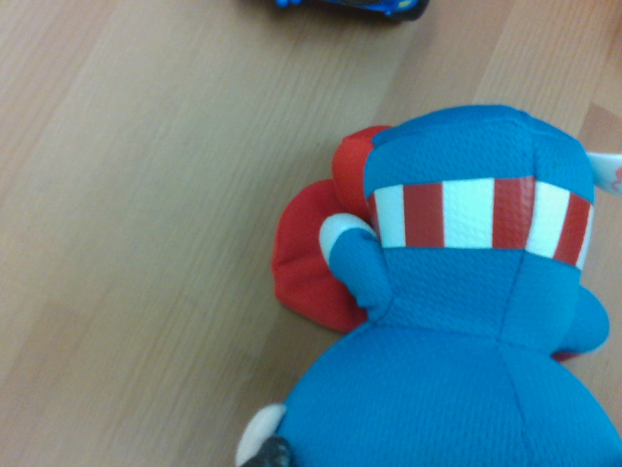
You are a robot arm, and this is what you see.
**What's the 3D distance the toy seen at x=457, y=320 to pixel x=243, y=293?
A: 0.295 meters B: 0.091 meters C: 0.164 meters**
B

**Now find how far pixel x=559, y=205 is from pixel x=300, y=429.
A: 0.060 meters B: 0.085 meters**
B

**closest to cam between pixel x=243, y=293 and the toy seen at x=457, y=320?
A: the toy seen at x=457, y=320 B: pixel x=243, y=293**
A

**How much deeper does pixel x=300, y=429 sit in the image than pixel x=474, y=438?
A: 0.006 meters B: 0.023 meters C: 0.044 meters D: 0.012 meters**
B

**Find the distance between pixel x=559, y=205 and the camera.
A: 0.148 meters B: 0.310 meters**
A

